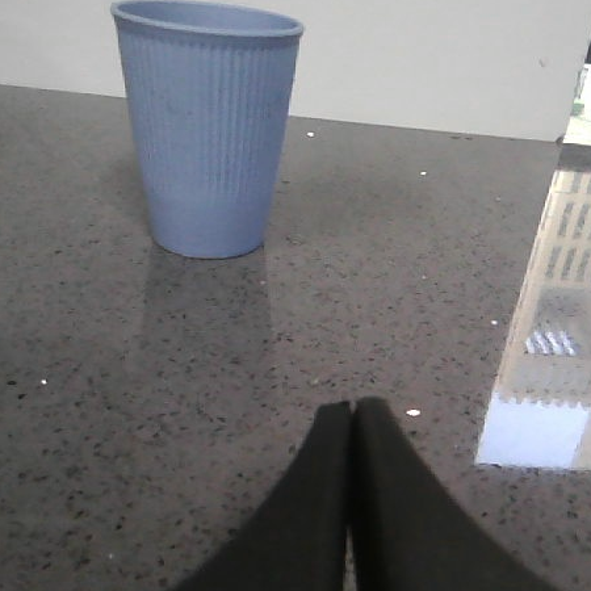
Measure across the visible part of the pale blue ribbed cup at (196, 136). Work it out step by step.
Physical size ≈ 12.9 cm
Opposite edges: (187, 255), (208, 2)
Apparent size = sqrt((208 - 187)^2 + (255 - 2)^2) = 254 px
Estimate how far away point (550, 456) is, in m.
0.220
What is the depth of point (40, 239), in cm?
31.2
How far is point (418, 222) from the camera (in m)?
0.389
